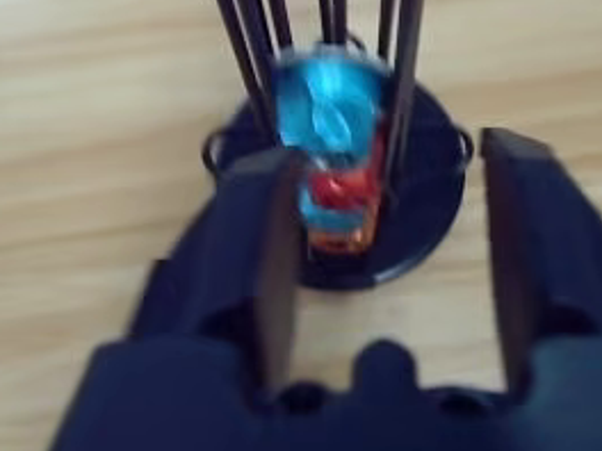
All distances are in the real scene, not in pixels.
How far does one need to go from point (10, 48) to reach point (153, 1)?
70 mm

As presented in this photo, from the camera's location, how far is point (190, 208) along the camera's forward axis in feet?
1.005

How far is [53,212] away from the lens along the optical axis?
310mm

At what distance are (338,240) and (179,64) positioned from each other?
130 millimetres

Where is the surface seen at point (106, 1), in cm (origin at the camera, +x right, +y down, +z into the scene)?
(-9.5, -11.0, 33.9)

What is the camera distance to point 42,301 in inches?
11.76

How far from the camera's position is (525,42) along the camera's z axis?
1.048ft

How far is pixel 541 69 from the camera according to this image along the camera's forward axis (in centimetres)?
31.5

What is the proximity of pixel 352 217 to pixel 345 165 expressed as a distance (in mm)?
47

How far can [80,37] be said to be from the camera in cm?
33.4

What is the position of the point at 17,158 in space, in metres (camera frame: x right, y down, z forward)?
(-0.126, -0.031, 0.318)

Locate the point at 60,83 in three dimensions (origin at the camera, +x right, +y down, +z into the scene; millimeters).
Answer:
(-111, -67, 328)

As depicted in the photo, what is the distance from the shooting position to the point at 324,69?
0.167m

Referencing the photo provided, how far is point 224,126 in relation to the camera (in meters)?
0.294

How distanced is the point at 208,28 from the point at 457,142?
0.133 m

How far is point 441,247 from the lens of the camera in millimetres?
294
